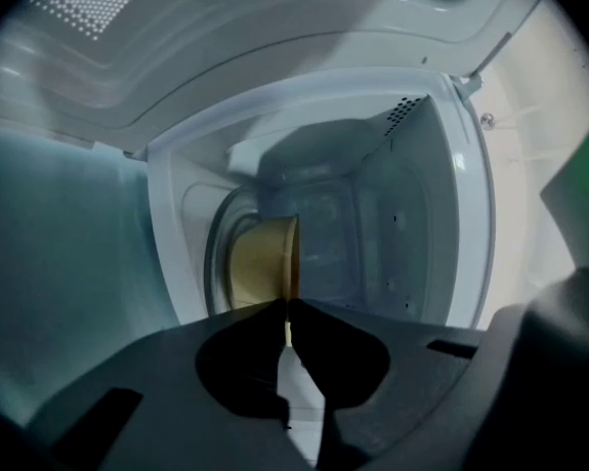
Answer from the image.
Checking: how far is the surface at column 160, row 128 from my camera right now, in mm? No need to be exact.
62 mm.

Checking: how far is the surface at column 250, row 219 from my camera right now, in mm? No need to be exact.
209 mm.

Checking: how far is the surface at column 284, row 94 from my camera right now, in mm? No need to be exact.
63 mm.

Checking: how far is the surface at column 328, row 242 from my camera right now, in mm? No need to be exact.
317 mm.

Checking: how far is the surface at column 213, row 114 from my camera right now, in mm? No need to be exact.
66 mm.

Checking: how far is the surface at column 351, row 198 from my camera right now, in mm? No need to be exact.
291 mm.

